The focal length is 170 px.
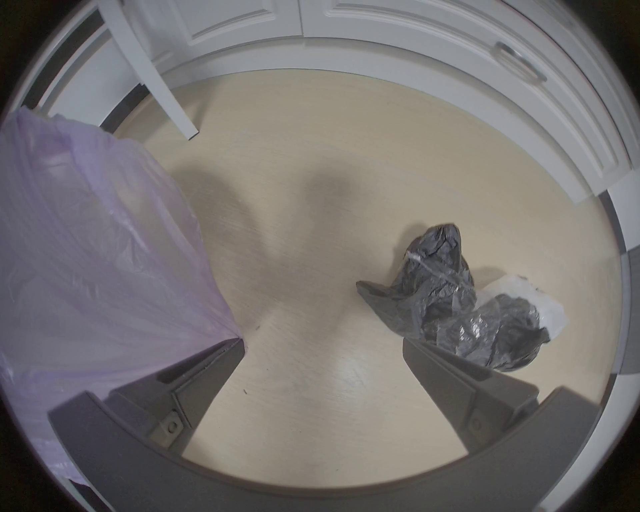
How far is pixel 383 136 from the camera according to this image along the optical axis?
0.672 feet

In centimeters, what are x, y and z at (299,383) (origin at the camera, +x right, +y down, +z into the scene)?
(-2.0, 12.0, 14.1)

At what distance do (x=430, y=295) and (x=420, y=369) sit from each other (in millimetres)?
63

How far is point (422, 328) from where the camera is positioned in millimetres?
118

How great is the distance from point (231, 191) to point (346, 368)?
0.777 ft

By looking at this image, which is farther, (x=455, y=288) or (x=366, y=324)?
(x=366, y=324)

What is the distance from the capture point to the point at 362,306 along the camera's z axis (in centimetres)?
15.4

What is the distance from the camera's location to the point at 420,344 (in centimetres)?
7.6

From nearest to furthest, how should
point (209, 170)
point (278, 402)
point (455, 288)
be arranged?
point (455, 288), point (278, 402), point (209, 170)

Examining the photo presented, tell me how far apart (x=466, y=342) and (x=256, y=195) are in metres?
0.25

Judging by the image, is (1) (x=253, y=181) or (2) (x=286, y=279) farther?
(1) (x=253, y=181)

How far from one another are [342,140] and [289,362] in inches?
10.62

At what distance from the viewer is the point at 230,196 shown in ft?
0.64

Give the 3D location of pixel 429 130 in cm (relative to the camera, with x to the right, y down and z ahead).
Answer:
(17.4, -20.0, 20.7)

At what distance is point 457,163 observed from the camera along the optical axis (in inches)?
7.43

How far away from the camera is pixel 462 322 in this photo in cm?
10.0

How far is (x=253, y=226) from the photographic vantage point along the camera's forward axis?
183 mm

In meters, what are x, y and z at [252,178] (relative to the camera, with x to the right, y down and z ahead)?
(-0.085, -0.100, 0.200)

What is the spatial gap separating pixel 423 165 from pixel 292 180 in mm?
170

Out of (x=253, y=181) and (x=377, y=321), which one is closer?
(x=377, y=321)

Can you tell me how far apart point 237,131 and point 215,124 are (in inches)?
2.90

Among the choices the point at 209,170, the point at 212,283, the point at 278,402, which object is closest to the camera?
the point at 278,402

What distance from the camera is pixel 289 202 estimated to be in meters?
0.19
